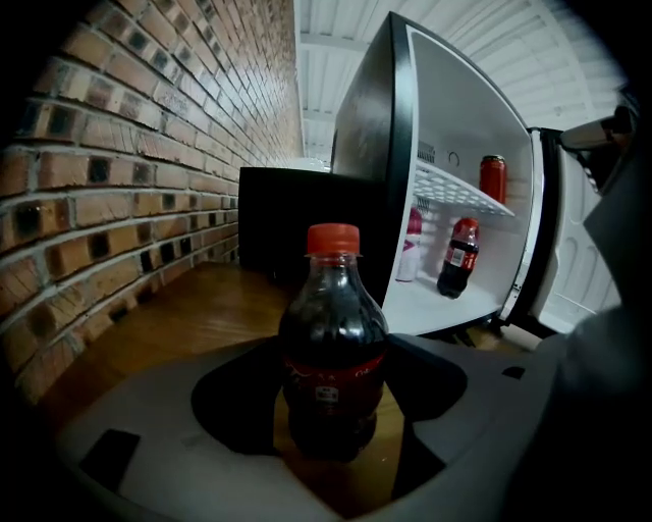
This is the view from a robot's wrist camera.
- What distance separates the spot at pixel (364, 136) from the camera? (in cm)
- 16.1 cm
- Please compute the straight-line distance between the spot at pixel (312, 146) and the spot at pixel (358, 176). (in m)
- 3.749 m
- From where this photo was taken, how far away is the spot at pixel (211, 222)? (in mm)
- 456 mm
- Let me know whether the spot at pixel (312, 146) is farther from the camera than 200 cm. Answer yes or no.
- yes
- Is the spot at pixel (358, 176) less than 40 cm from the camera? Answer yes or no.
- yes
